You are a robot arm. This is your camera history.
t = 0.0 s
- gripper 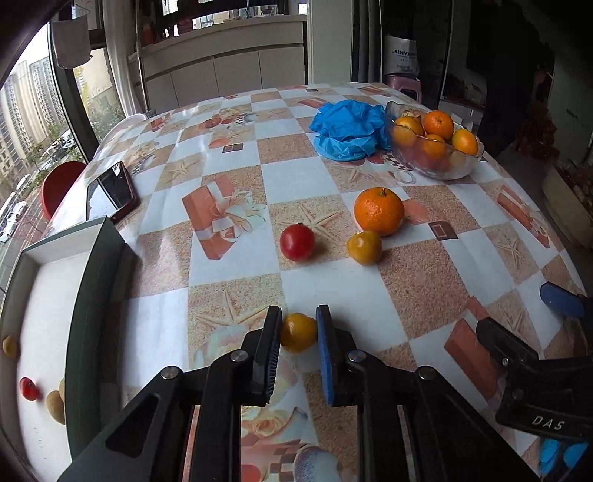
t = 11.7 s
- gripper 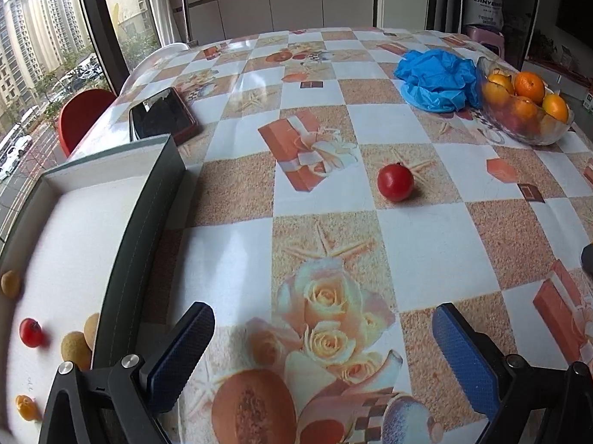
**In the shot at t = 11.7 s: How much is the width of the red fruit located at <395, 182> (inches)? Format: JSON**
{"answer_in": 0.9}

